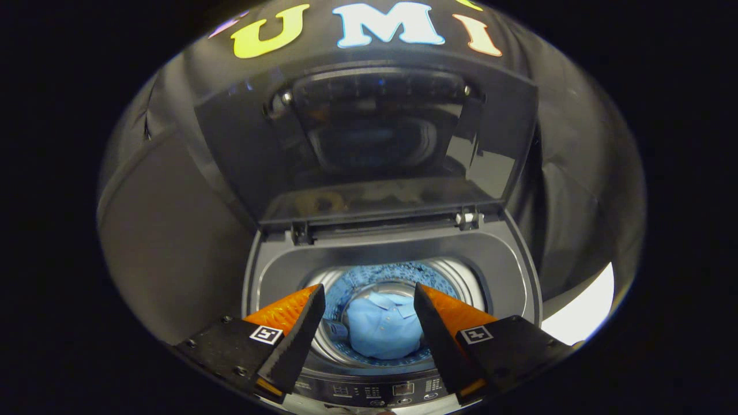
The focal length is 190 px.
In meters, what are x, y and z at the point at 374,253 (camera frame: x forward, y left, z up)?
(0.263, 0.000, -0.061)

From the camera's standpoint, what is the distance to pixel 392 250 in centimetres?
25.6

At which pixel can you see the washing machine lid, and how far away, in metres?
(231, 144), 0.145 metres

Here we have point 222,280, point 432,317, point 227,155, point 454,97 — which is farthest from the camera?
point 222,280

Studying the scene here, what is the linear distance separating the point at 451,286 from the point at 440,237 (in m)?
0.095

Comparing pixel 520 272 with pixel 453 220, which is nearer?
pixel 520 272

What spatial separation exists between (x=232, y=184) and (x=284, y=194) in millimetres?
77

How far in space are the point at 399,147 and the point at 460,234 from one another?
0.147m

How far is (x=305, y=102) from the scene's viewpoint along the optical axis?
12.5cm

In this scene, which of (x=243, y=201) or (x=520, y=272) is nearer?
(x=520, y=272)

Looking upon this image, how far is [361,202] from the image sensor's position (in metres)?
0.229

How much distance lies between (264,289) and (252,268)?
3.7cm

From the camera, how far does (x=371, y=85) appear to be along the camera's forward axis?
11.8 centimetres

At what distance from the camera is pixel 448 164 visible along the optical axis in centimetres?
18.6

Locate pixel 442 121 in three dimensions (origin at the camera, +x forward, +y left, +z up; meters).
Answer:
(0.145, -0.063, 0.100)

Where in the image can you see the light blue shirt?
(383, 331)

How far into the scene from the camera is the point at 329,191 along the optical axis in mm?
214

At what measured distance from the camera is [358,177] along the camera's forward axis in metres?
0.199

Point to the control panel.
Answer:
[398, 392]

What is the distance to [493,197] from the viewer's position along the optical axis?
22.1cm

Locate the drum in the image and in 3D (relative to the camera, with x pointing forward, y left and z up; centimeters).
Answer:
[461, 282], at (24.4, -13.0, -11.5)
